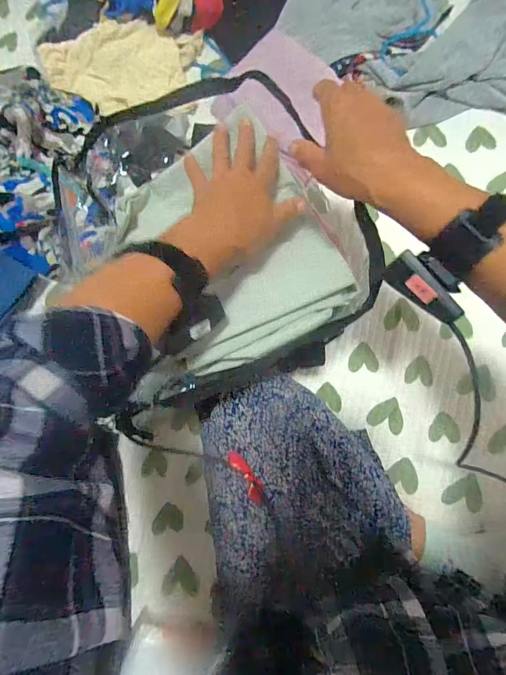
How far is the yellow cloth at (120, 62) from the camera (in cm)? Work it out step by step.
Edge pixels: (51, 87), (201, 36)
True span ≈ 26.9 cm
Apparent span = √((201 − 51)² + (87 − 36)²) = 158 px
Focal length ≈ 370 px
Distance from the camera = focal length × true span ÷ apparent span = 370 × 26.9 ÷ 158 = 63.0 cm
